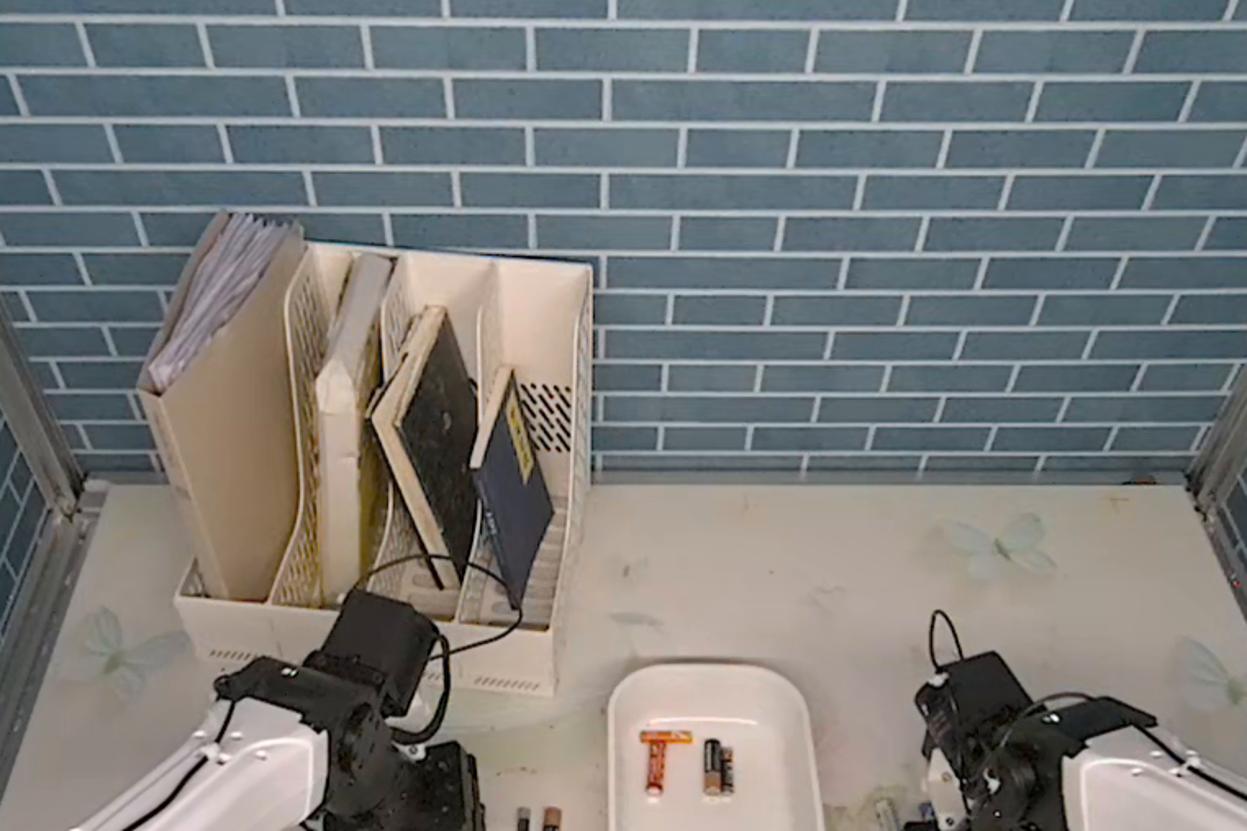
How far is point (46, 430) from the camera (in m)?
1.191
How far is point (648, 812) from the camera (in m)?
1.001
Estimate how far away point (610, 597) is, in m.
1.139
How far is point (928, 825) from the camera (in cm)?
83.9
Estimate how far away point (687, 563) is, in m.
1.174
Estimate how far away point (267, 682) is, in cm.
65.4
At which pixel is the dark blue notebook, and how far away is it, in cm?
(507, 494), 103.5 cm
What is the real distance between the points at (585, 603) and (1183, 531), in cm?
61.0
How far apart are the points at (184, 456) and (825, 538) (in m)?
0.615
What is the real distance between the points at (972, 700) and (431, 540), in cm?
51.6
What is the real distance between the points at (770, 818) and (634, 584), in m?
0.271
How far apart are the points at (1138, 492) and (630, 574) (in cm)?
54.9
